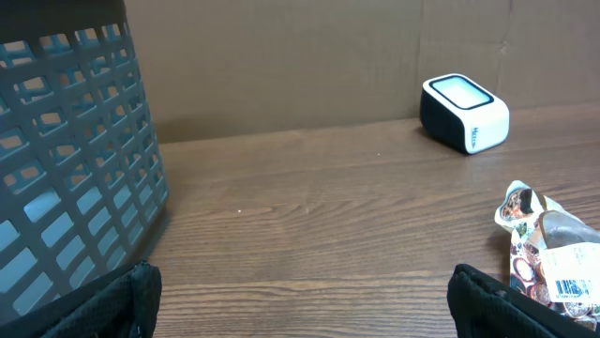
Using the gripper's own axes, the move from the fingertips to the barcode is 20 centimeters right, 11 centimeters down and 9 centimeters forward.
